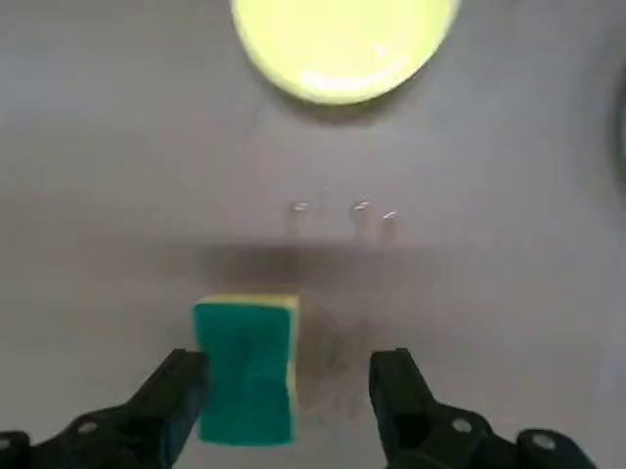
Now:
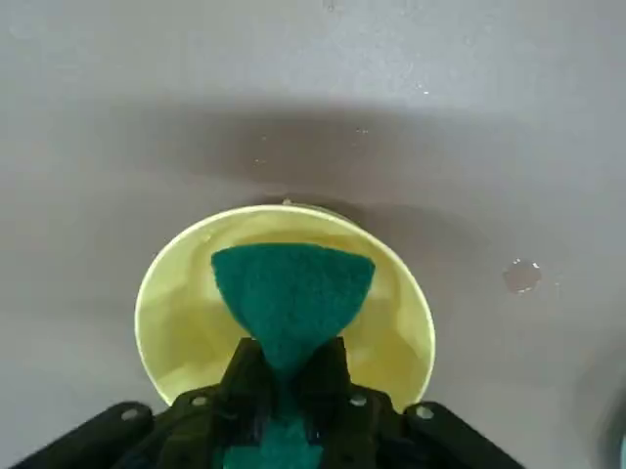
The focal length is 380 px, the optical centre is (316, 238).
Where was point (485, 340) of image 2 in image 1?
[491, 51]
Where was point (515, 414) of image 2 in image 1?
[526, 123]
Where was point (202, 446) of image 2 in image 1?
on the gripper
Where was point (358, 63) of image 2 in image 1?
out of view
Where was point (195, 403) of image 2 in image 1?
on the gripper
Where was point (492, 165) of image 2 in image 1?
out of view
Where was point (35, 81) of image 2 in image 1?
out of view
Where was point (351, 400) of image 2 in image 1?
on the gripper
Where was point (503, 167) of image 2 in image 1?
out of view
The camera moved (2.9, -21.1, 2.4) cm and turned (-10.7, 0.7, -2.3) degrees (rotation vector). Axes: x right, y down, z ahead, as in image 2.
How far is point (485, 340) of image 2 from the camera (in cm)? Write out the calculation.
Match in image 1: (491, 51)
Lens distortion: small
Without the rotation = (491, 51) rotated by (10.7, -0.7, 2.3) degrees = (516, -37)
Shift in y = -37 - 340 = -377 px
Pixels from centre = -37 - 238 = -275 px
Depth = (focal length * move down - pixels from centre * move ahead) / shift = (380 * (-21.1) - (-275) * 2.4) / (-377) = (-8018 - (-660)) / (-377) = -7358 / (-377) = 19.5 cm
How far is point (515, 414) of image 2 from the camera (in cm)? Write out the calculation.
Match in image 1: (526, 123)
Lens distortion: small
Without the rotation = (526, 123) rotated by (10.7, -0.7, 2.3) degrees = (542, 50)
Shift in y = 50 - 414 = -364 px
Pixels from centre = 50 - 238 = -188 px
Depth = (focal length * move down - pixels from centre * move ahead) / shift = (380 * (-21.1) - (-188) * 2.4) / (-364) = (-8018 - (-451.2)) / (-364) = -7566.8 / (-364) = 20.8 cm
